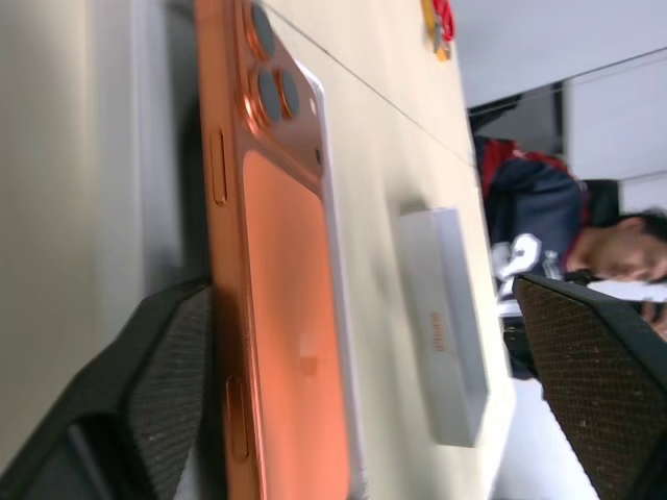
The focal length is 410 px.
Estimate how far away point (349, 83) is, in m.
0.280
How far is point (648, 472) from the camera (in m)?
0.062
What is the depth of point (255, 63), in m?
0.119
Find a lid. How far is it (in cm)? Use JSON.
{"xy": [446, 324], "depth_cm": 32.5}
